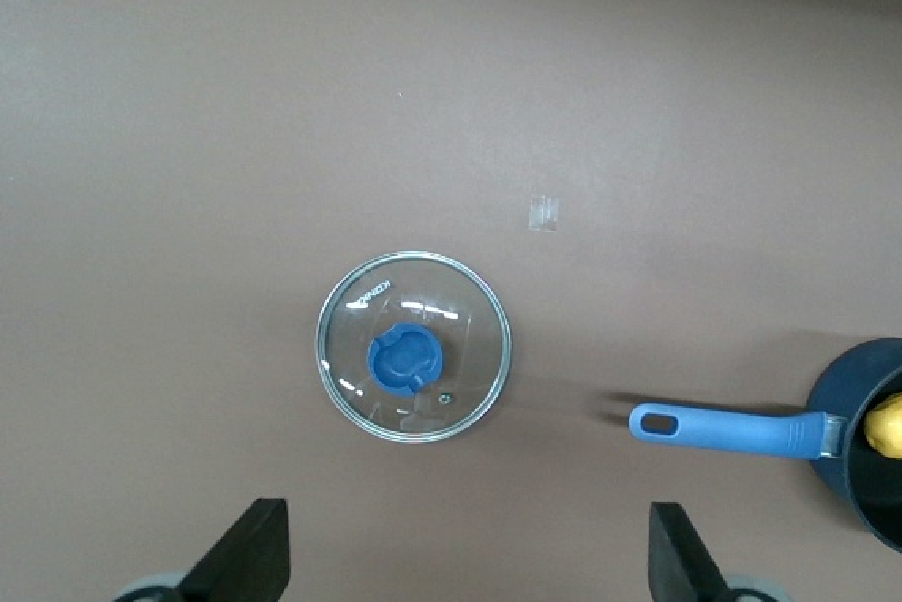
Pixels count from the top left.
How distant is the blue knob located at x=405, y=354 from the gripper fingertips, in cm?
Answer: 33.9
